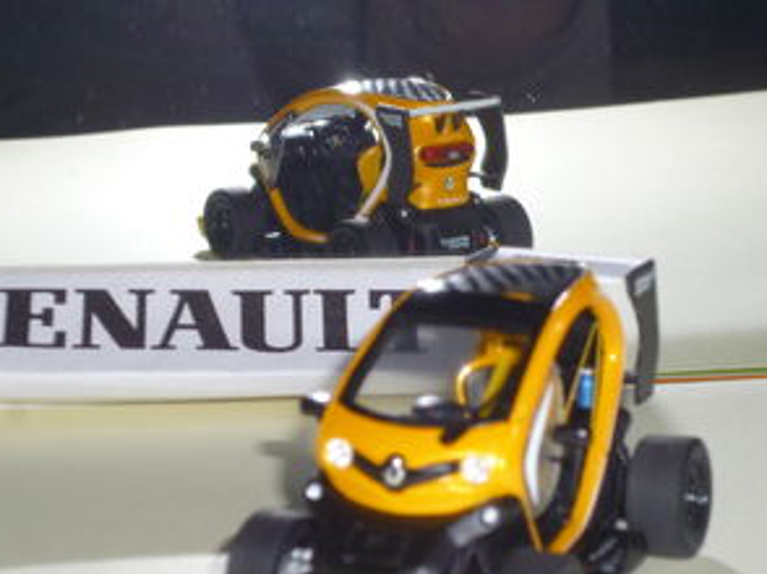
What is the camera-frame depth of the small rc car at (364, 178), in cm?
41.2
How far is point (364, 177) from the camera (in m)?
0.394
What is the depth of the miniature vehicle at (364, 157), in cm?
41.2
